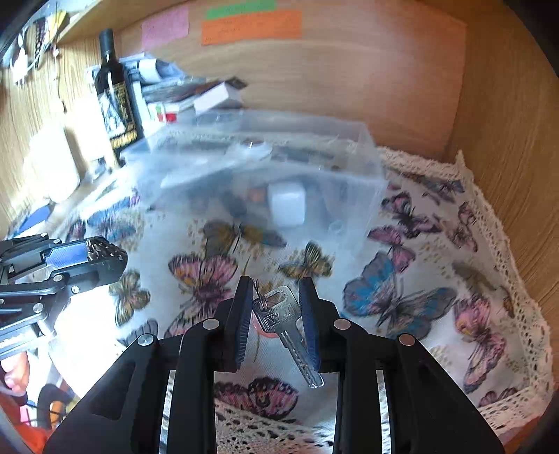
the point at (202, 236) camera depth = 195 mm
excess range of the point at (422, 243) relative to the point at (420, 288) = 41 mm
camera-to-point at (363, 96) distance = 318 mm
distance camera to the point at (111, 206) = 233 mm
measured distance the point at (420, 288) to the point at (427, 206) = 136 mm
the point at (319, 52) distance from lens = 281 mm
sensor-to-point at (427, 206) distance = 227 mm
